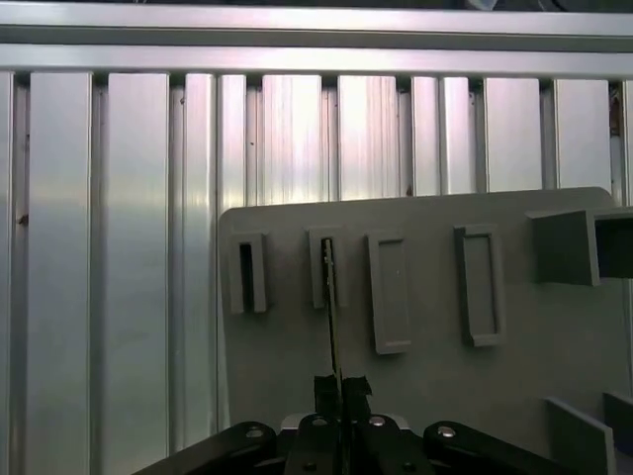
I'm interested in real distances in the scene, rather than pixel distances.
Estimate the distance that separates the point at x=616, y=397 and the point at x=127, y=172.
Roughly 274 millimeters.
In this picture, how far from the camera is the point at x=127, y=172?
It's about 202 millimeters away.
Checking: how far is the point at x=384, y=203 from the point at x=147, y=17?
roughly 156 millimeters
How far back from the lens is the point at x=161, y=184?
202 millimeters, roughly.
